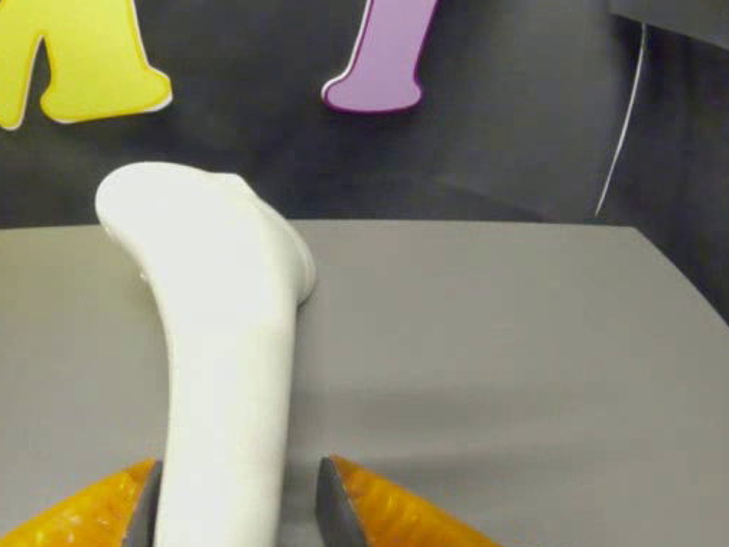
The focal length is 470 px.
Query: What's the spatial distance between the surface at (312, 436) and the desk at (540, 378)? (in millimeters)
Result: 107 millimeters.
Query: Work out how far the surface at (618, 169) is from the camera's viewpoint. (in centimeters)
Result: 64.9 centimeters.
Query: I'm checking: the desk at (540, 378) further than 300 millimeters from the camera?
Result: No.
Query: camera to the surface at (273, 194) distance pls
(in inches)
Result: 23.6 inches.
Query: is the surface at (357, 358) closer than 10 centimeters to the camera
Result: No.
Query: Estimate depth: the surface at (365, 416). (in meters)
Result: 0.172 meters.
